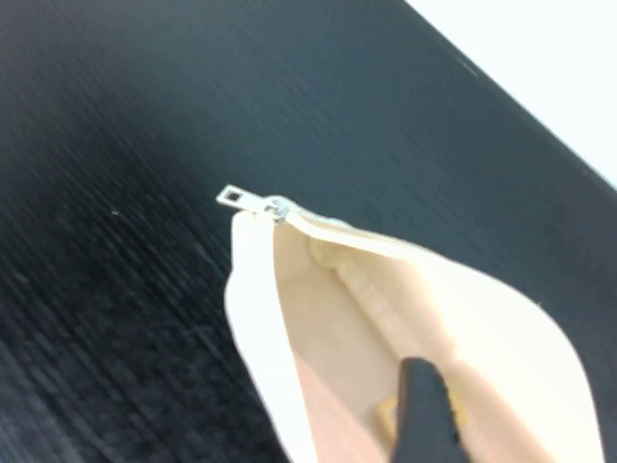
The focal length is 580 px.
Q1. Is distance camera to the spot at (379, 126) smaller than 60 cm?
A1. yes

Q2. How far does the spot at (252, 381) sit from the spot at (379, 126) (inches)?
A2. ~6.3 in

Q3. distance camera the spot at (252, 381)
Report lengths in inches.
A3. ~11.5 in

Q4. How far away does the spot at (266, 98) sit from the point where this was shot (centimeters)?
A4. ~34.7 cm

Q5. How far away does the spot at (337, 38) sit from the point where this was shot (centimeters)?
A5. ~36.0 cm

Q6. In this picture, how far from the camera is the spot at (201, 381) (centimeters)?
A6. ~29.5 cm

